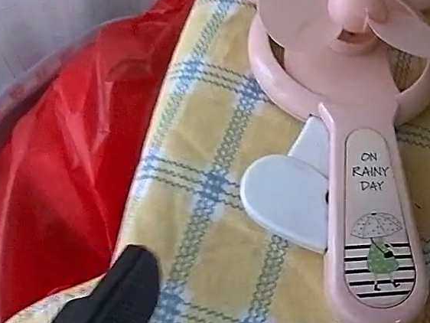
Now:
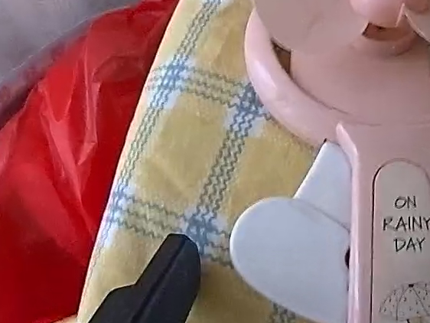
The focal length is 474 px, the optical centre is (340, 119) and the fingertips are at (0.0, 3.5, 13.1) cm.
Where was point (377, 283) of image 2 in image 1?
[349, 212]
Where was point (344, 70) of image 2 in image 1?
[324, 64]
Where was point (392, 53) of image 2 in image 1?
[360, 52]
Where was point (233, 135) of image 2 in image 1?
[240, 113]
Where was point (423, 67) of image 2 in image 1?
[383, 62]
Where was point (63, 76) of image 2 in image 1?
[77, 76]
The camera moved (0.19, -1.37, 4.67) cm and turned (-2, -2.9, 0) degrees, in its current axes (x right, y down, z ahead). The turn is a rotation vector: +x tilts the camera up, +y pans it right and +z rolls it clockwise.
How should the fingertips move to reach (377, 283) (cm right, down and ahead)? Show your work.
In image 1: (349, 212)
Lens distortion: small
With the camera's turn undone = (349, 212) rotated by (2, 2.9, 0) degrees = (373, 195)
Shift in y = 195 − 283 = -88 px
Pixels from centre = 195 − 119 = 76 px
Depth = (focal length × move down − pixels from centre × move ahead) / shift = (474 × (-1.37) − 76 × 4.67) / (-88) = (-649.38 − 354.92) / (-88) = -1004.3 / (-88) = 11.4 cm
Right of the camera ≈ 0.9 cm
Down from the camera ≈ 4.1 cm
Offset = (right, down, depth) − fingertips = (0.9, 4.1, 11.4) − (0.0, 3.5, 13.1) = (0.9, 0.6, -1.7) cm
If I closed now, would that point be between the fingertips? yes
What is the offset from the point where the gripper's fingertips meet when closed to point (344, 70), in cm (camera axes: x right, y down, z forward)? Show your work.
In image 1: (324, 64)
Lens distortion: small
With the camera's turn undone = (324, 64) rotated by (2, 2.9, 0) degrees = (348, 47)
Shift in y = 47 − 70 = -23 px
Pixels from centre = 47 − 119 = -72 px
Depth = (focal length × move down − pixels from centre × move ahead) / shift = (474 × (-1.37) − (-72) × 4.67) / (-23) = (-649.38 − (-336.24)) / (-23) = -313.14 / (-23) = 13.6 cm
Right of the camera = (x − centre x) × depth / focal length = (344 − 340) × 13.6 / 474 = 0.1 cm
Down from the camera = (y − centre y) × depth / focal length = (70 − 119) × 13.6 / 474 = -1.4 cm
Offset = (right, down, depth) − fingertips = (0.1, -1.4, 13.6) − (0.0, 3.5, 13.1) = (0.1, -4.9, 0.5) cm
If I closed now, would that point be between the fingertips? no
